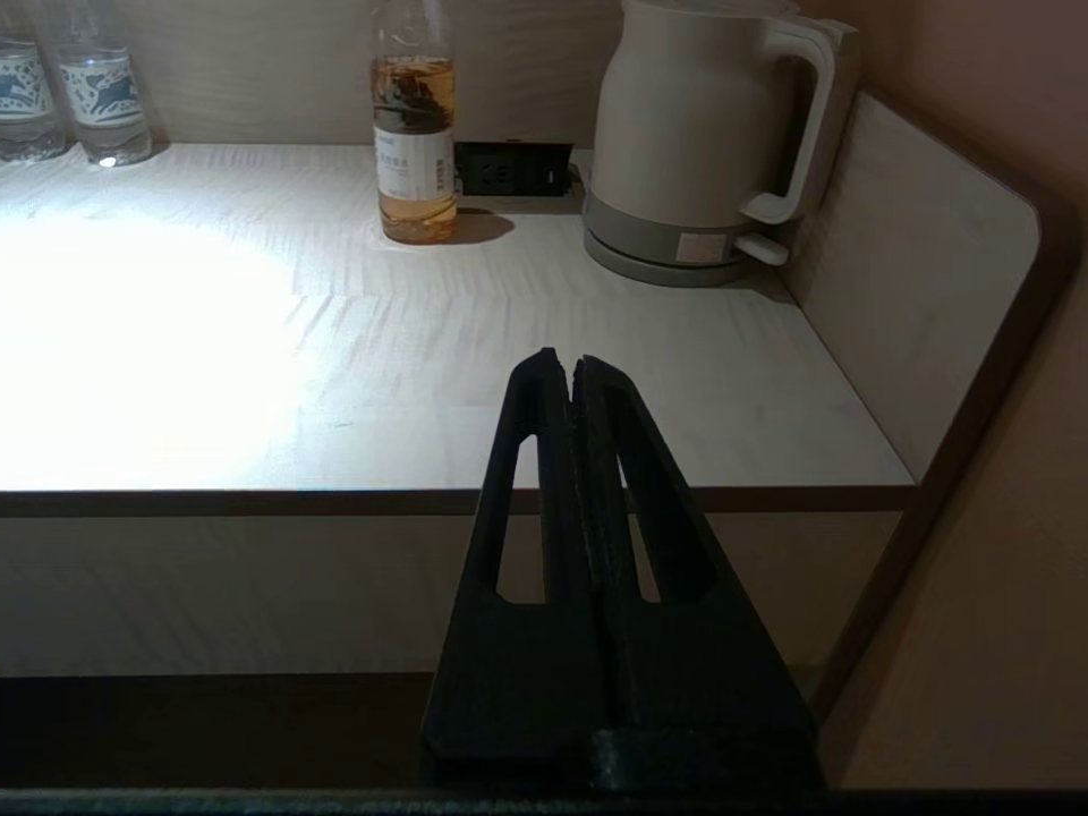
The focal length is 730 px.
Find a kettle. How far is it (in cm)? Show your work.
Pixel: (698, 88)
Opposite edges: (598, 121), (833, 160)
Size in the image = sqrt((833 - 598)^2 + (160 - 121)^2) = 238 px
Actual size ≈ 16.7 cm
Distance from the camera = focal length * actual size / size in the image = 730 * 16.7 / 238 = 51.2 cm
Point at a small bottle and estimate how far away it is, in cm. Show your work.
Pixel: (88, 47)
Opposite edges: (64, 90), (131, 68)
Size in the image = sqrt((131 - 64)^2 + (90 - 68)^2) = 71 px
Actual size ≈ 6.3 cm
Distance from the camera = focal length * actual size / size in the image = 730 * 6.3 / 71 = 64.8 cm
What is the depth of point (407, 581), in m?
0.423
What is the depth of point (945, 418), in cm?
38.6
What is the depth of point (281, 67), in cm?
72.5
